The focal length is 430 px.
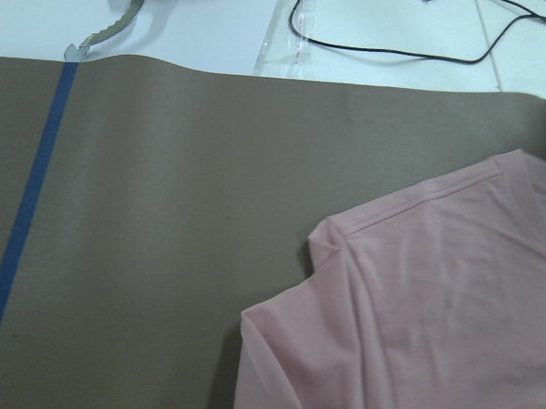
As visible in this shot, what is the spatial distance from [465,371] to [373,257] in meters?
0.08

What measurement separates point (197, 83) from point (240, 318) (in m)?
0.17

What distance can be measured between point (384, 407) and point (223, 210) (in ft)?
0.48

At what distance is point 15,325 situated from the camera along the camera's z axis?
22.8 cm

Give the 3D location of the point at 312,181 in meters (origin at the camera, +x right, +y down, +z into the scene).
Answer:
(0.026, -0.015, 0.287)

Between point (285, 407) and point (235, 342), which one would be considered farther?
point (235, 342)

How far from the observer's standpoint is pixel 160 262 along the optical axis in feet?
0.83

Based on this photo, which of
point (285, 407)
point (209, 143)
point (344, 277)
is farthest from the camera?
point (209, 143)

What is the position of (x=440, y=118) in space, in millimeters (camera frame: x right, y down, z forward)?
(124, -64, 321)

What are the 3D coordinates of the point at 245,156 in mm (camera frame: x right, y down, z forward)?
(-18, -32, 290)

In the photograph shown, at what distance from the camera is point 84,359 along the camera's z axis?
22.4 cm

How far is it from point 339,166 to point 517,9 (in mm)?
431

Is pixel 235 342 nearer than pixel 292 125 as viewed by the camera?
Yes

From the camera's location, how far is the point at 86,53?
0.44m

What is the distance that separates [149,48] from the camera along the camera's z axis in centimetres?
45.6

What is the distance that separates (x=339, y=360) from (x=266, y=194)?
0.11 meters

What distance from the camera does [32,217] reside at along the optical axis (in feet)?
0.84

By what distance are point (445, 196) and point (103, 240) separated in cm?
22.1

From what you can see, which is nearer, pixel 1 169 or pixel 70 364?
pixel 70 364

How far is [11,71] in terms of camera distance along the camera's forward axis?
0.990ft

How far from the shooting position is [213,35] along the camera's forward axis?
47.1 centimetres

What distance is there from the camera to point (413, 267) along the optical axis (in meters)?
0.27

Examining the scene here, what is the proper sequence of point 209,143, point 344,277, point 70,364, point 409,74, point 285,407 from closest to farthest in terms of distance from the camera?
1. point 285,407
2. point 70,364
3. point 344,277
4. point 209,143
5. point 409,74
